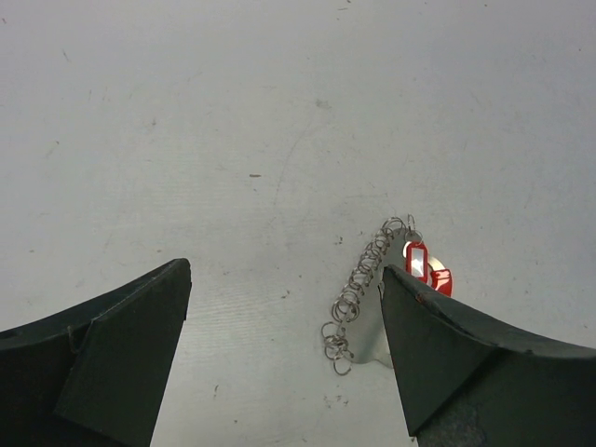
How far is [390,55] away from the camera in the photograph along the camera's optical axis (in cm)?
48.8

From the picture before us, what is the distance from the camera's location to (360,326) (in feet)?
1.147

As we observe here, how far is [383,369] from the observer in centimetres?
33.9

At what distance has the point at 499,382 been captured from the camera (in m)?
0.061

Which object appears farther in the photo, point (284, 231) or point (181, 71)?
point (181, 71)

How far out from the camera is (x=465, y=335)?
0.077 meters

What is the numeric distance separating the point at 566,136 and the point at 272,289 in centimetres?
44.9

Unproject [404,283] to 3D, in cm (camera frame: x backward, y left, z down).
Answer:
(-11.7, -3.5, 1.8)

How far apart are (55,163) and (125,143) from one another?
68 mm

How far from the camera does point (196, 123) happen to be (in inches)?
15.76

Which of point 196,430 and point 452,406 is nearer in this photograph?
point 452,406

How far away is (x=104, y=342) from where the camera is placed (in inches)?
3.34

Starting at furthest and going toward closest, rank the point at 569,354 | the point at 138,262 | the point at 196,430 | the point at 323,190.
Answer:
the point at 323,190
the point at 138,262
the point at 196,430
the point at 569,354

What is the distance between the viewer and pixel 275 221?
374 millimetres

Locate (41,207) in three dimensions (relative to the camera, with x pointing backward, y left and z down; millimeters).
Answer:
(-340, 239, -19)

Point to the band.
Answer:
[358, 287]

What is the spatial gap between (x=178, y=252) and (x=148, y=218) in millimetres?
46
